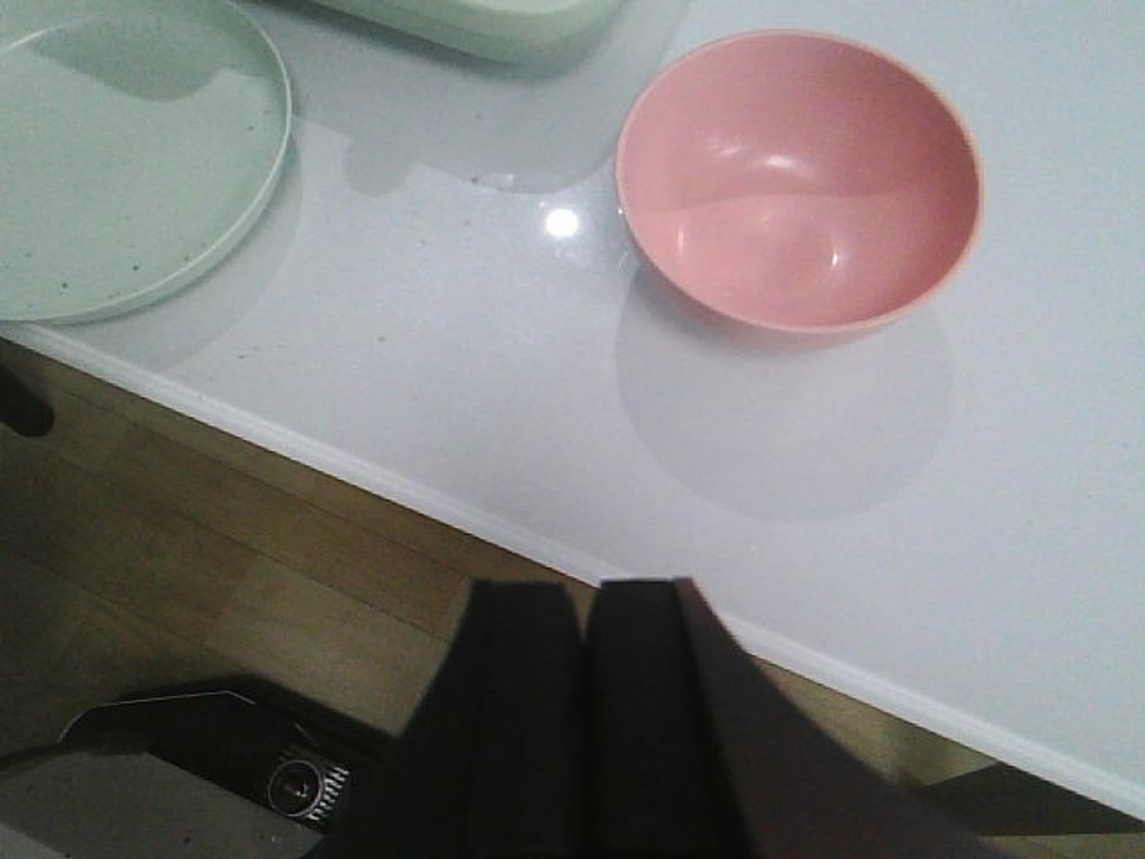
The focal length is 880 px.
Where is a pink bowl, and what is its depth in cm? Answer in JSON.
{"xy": [797, 179], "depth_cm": 38.1}
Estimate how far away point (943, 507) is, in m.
0.339
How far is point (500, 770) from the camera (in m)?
0.075
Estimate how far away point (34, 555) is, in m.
1.171
